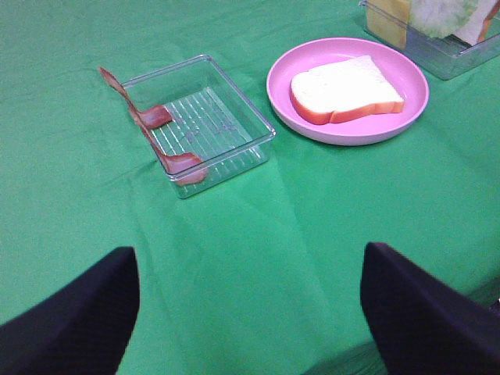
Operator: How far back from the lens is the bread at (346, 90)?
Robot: 51.4 cm
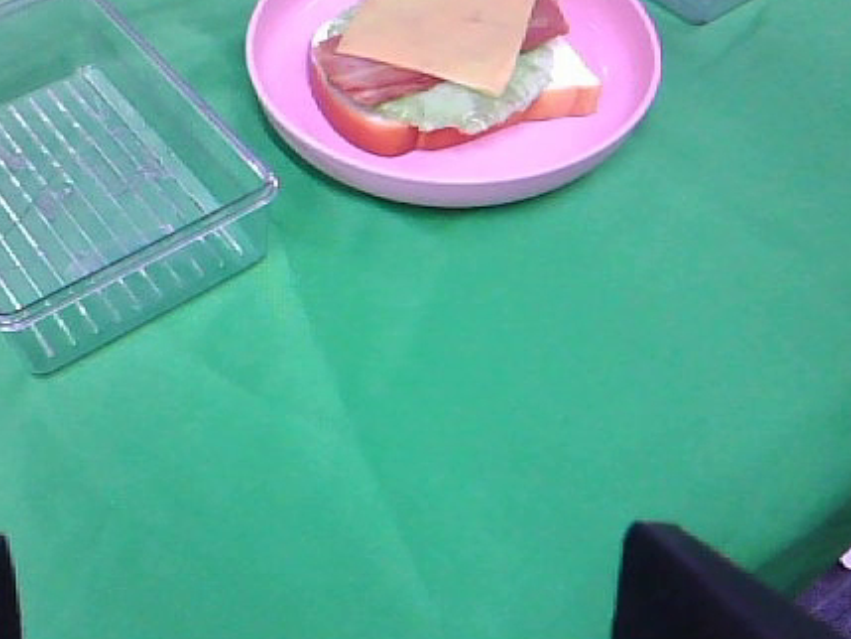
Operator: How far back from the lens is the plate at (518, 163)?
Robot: 48.8 cm
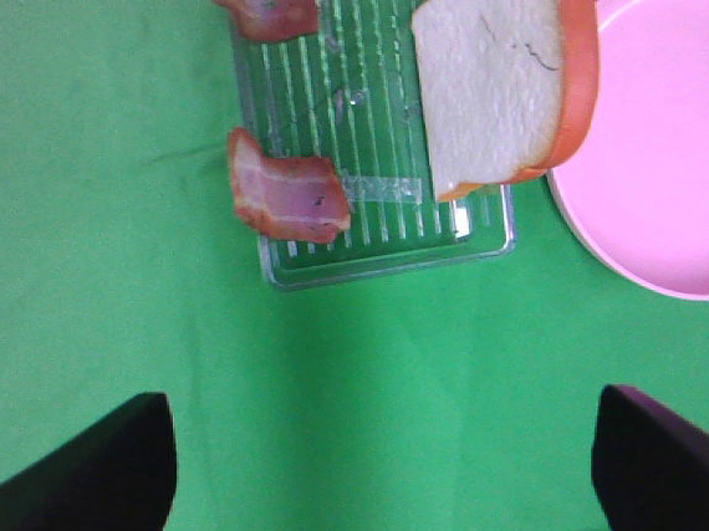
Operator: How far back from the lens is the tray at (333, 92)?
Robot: 35.3 cm
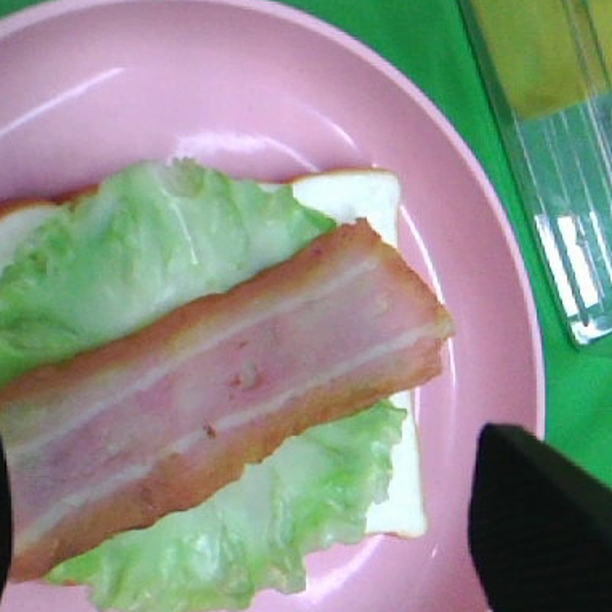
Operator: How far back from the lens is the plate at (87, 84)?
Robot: 20.4 cm
